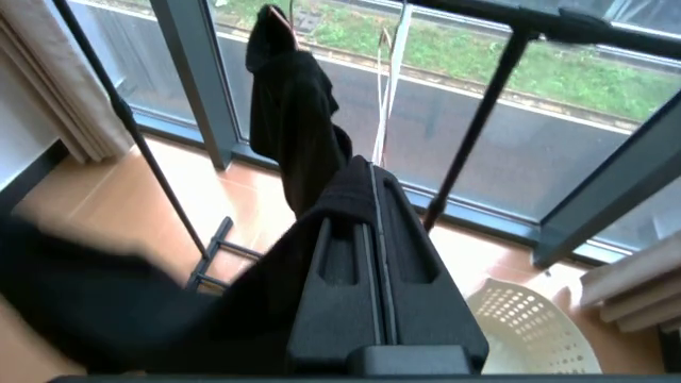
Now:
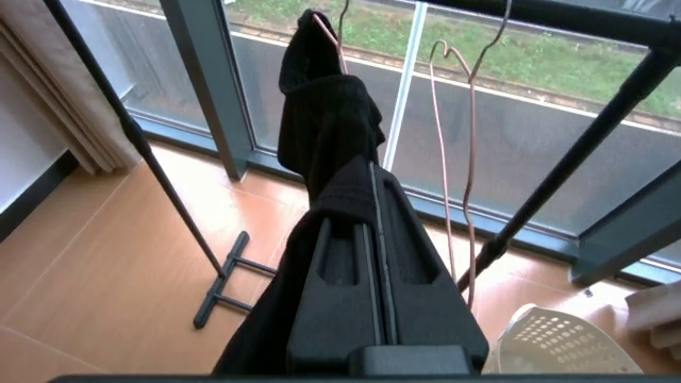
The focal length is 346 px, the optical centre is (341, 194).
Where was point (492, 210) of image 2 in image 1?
[461, 198]
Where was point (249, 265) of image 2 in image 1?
[232, 248]
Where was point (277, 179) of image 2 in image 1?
[259, 169]
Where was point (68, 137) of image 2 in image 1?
[59, 126]
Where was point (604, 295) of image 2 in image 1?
[562, 275]
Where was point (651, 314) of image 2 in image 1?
[600, 289]
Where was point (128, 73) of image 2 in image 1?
[118, 68]
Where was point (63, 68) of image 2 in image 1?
[56, 59]
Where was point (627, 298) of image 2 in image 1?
[581, 278]
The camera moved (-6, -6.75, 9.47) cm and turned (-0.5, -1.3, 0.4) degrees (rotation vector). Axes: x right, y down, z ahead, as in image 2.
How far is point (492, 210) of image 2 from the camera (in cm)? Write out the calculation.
In image 1: (461, 198)
Lens distortion: small
Corrected for the turn = (461, 198) rotated by (0.5, 1.3, -0.4) degrees = (470, 194)
Disparity in x = 470 - 492 = -22 px
Pixels from centre = 470 - 341 = 129 px
Depth = (focal length · move right - pixels from centre · move ahead) / disparity = (346 · (-6) - 129 · 9.47) / (-22) = (-2076 - 1221.63) / (-22) = -3297.63 / (-22) = 149.9 cm
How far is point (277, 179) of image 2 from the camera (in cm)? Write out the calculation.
In image 1: (259, 169)
Lens distortion: small
Corrected for the turn = (259, 169) rotated by (0.5, 1.3, -0.4) degrees = (267, 167)
Disparity in y = 167 - 179 = -12 px
Pixels from centre = 167 - 194 = -27 px
Depth = (focal length · move down - pixels from centre · move ahead) / disparity = (346 · (-6.75) - (-27) · 9.47) / (-12) = (-2335.5 - (-255.69)) / (-12) = -2079.81 / (-12) = 173.3 cm
